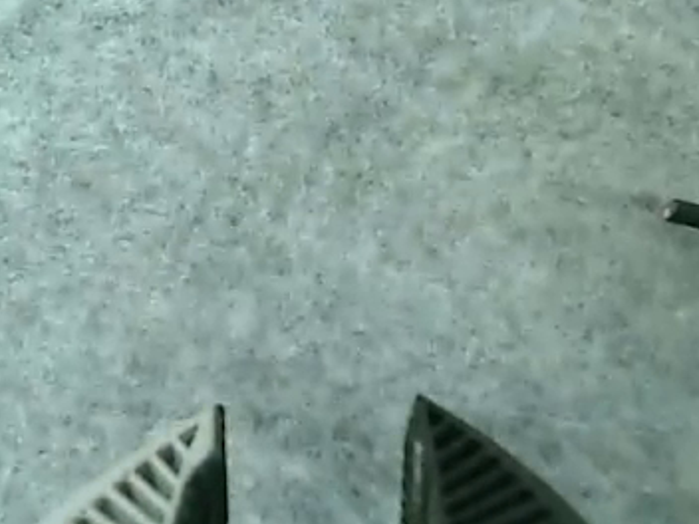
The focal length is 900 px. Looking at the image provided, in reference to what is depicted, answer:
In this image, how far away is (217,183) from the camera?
0.167m

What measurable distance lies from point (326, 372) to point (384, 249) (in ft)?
0.082

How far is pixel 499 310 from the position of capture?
164mm

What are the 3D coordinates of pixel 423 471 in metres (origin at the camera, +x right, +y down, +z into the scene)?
(0.009, 0.026, 0.114)

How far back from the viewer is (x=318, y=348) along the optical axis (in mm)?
160

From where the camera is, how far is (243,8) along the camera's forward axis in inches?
6.97

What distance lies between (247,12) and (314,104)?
24 mm

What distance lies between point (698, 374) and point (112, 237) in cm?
10.8

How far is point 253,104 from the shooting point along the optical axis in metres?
0.171

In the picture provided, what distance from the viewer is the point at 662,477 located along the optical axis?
0.521 feet

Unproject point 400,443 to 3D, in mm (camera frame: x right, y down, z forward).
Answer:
(9, 32, 157)

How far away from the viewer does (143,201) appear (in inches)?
6.48

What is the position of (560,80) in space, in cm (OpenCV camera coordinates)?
(4.1, -3.5, 17.8)

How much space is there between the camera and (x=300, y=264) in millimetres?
164

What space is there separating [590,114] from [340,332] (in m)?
0.065

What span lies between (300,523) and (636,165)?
3.58 inches

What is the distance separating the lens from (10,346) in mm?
156

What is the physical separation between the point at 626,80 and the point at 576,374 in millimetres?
59
